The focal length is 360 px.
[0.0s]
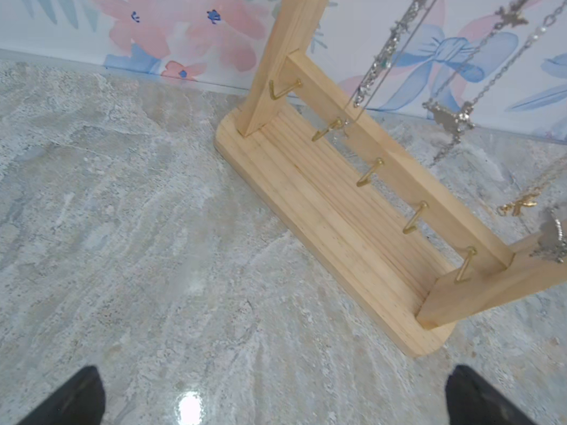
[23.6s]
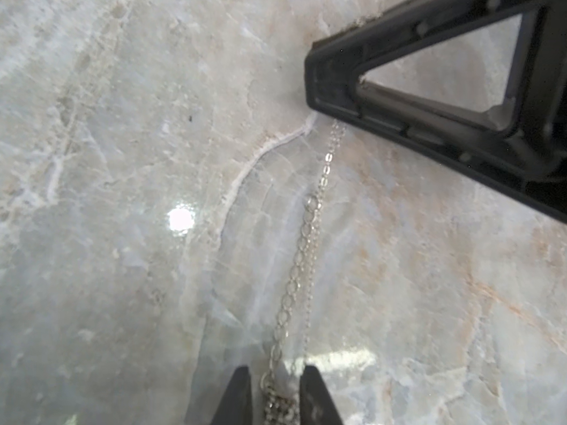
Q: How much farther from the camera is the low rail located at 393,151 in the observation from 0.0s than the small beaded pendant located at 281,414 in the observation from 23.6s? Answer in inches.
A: 6 inches
